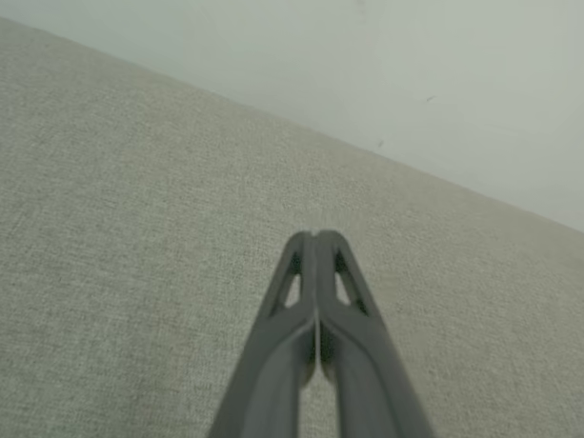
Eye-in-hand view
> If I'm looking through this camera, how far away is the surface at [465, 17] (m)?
0.62 m
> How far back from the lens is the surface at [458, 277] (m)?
0.30 m
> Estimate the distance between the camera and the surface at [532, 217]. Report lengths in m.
0.47 m
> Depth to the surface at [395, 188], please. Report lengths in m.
0.38 m
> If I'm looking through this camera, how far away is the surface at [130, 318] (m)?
0.19 m
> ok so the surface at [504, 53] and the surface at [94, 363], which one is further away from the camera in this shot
the surface at [504, 53]
